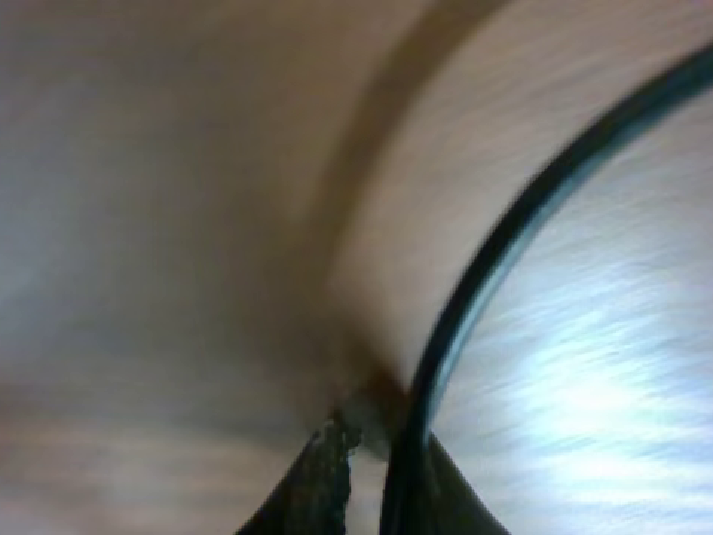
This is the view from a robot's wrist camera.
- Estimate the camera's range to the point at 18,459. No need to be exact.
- 0.10 metres
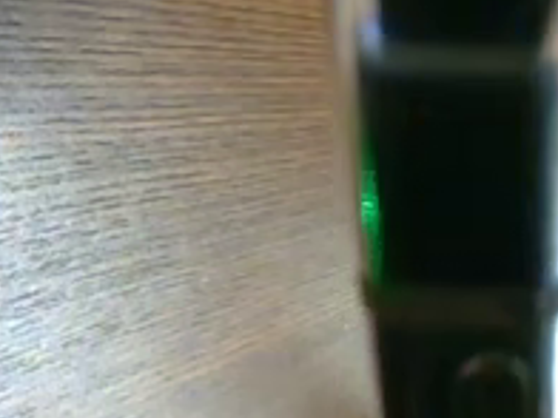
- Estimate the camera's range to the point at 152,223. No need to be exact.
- 0.19 metres
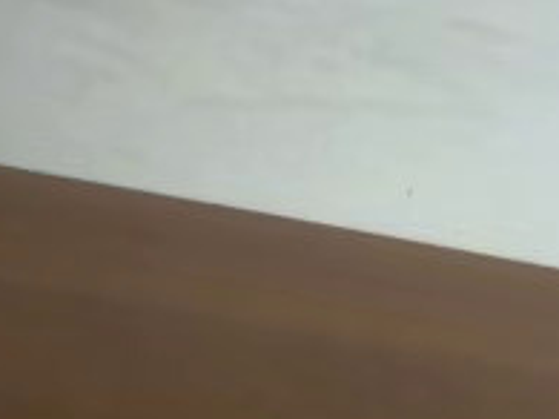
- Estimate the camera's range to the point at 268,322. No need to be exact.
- 0.50 metres
